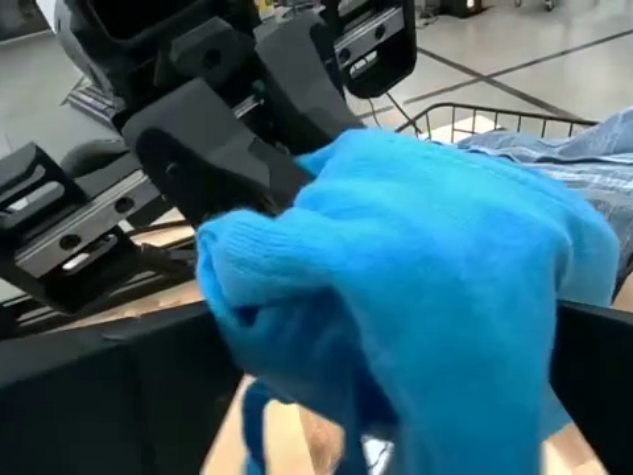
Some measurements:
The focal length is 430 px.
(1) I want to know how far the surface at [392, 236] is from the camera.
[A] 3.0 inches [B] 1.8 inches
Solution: A
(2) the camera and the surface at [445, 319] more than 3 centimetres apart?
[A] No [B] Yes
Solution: B
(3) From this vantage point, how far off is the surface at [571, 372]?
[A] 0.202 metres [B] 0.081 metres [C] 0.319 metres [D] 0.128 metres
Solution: B
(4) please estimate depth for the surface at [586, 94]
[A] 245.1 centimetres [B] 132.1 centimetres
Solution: A
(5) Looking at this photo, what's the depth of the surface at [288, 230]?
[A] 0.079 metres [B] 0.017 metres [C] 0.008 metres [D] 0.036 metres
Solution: A
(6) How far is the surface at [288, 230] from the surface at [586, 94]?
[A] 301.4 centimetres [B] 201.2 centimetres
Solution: A
